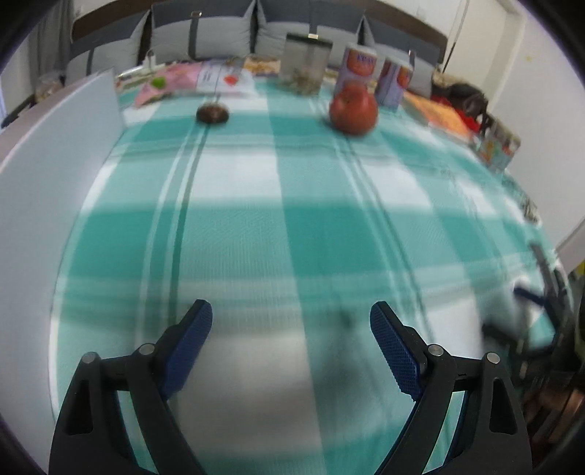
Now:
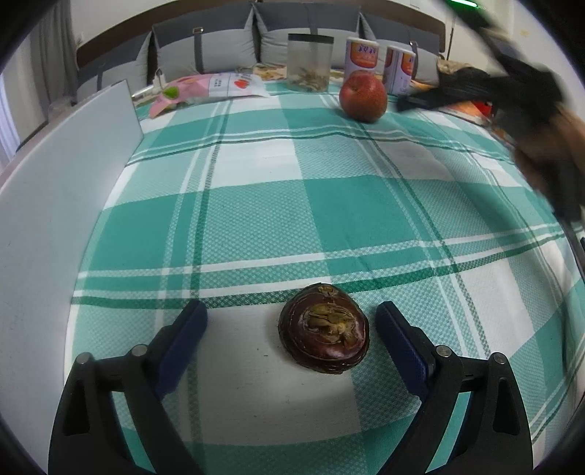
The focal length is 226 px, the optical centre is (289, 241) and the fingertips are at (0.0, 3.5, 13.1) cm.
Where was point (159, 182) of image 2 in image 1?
[139, 185]
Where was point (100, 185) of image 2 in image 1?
[78, 183]
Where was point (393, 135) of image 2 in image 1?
[378, 151]
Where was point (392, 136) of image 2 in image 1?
[376, 152]
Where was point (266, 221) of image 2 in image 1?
[242, 240]
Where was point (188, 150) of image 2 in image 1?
[169, 149]
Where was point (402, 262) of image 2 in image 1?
[368, 291]
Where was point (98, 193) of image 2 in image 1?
[75, 192]
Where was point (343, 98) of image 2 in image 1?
[333, 110]
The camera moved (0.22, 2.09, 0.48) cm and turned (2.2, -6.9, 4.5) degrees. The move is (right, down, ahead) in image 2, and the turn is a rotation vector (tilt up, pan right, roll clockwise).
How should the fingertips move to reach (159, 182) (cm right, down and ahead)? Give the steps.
Match in image 1: (139, 185)
Lens distortion: large, but it mostly cancels out here
Corrected for the turn = (139, 185) rotated by (-2.2, 6.9, -4.5) degrees = (173, 208)
Parallax in y = 208 − 182 = 26 px
Pixels from centre = 208 − 241 = -33 px
Depth = (focal length × move down − pixels from centre × move ahead) ÷ parallax = (226 × 2.09 − (-33) × 0.48) ÷ 26 = (472.34 − (-15.84)) ÷ 26 = 488.18 ÷ 26 = 18.8 cm
Right of the camera ≈ -12.6 cm
Down from the camera ≈ -5.8 cm
Offset = (right, down, depth) − fingertips = (-12.6, -5.8, 18.8) − (0.0, 3.5, 13.1) = (-12.6, -9.3, 5.7) cm
Between the fingers? no
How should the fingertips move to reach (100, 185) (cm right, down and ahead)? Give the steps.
Match in image 1: (78, 183)
Lens distortion: too large to triangulate
Depth by eye ≈ 16.1 cm
Right of the camera ≈ -18.9 cm
Down from the camera ≈ -5.6 cm
Offset = (right, down, depth) − fingertips = (-18.9, -5.6, 16.1) − (0.0, 3.5, 13.1) = (-18.9, -9.1, 3.0) cm
Between the fingers? no
